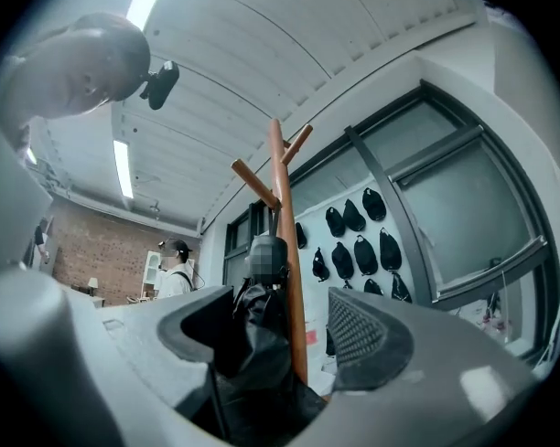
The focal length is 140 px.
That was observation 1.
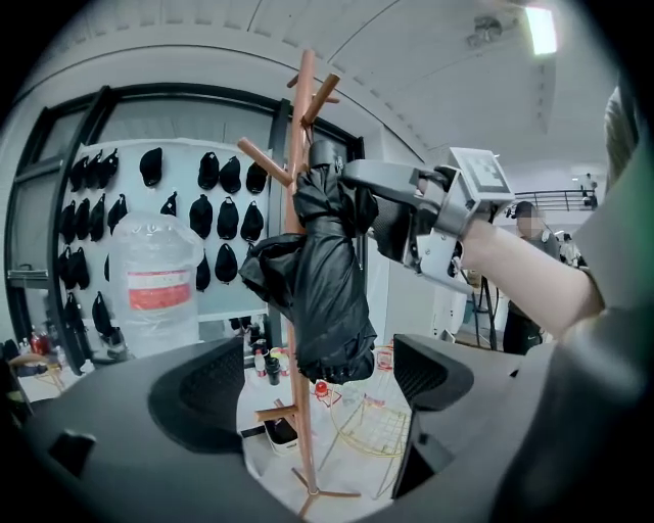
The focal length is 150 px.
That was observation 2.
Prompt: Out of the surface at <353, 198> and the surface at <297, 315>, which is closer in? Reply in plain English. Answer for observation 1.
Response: Of the two, the surface at <353, 198> and the surface at <297, 315>, the one nearest the camera is the surface at <297, 315>.

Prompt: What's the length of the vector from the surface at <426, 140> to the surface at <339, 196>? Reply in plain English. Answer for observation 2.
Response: Between the surface at <426, 140> and the surface at <339, 196>, the distance is 268.1 cm.

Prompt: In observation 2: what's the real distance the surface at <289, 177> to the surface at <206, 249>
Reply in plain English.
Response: A straight line from the surface at <289, 177> to the surface at <206, 249> would be 94.4 cm long.

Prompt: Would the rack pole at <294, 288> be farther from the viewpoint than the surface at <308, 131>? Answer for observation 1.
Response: No

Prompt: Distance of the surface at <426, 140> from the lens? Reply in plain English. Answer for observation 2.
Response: Seen from the camera, the surface at <426, 140> lies at a depth of 165.4 cm.

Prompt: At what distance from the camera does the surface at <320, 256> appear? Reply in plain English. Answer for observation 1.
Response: In camera coordinates, the surface at <320, 256> has a depth of 111.0 cm.

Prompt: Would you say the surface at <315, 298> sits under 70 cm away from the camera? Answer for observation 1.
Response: No

